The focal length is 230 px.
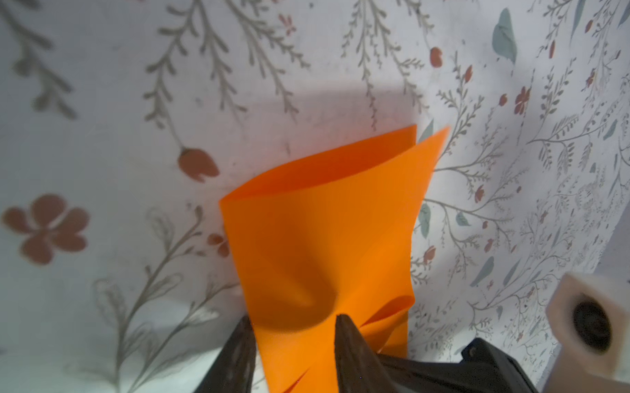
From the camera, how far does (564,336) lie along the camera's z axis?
0.12 m

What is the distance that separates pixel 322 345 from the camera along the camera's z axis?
0.12 meters

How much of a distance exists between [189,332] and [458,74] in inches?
6.35

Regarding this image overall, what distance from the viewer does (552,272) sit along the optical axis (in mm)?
318

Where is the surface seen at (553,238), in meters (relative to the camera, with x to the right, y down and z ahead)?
(0.263, 0.044, 0.279)

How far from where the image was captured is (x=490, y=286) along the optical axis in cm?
22.4

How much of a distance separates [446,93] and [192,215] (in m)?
0.13

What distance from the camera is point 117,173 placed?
5.9 cm

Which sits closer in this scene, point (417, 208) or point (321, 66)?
point (321, 66)

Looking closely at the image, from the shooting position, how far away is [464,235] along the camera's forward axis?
0.17m

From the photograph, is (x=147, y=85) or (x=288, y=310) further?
(x=288, y=310)

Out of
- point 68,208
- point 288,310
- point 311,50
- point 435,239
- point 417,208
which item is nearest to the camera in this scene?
point 68,208

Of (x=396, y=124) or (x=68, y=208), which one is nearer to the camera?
(x=68, y=208)

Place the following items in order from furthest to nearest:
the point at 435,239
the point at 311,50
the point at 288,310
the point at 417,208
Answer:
the point at 435,239 → the point at 417,208 → the point at 288,310 → the point at 311,50

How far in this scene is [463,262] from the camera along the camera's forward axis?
0.595 feet

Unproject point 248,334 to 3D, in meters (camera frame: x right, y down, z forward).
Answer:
(-0.024, 0.046, 0.081)

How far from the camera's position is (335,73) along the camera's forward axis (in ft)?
0.28

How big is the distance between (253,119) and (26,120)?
5.3cm

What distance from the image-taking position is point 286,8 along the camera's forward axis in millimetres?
71

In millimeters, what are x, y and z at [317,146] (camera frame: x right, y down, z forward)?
(0, -18, 89)

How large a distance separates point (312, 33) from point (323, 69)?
0.036 feet

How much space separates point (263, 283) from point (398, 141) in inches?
3.27

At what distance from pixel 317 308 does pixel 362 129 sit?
0.252 feet
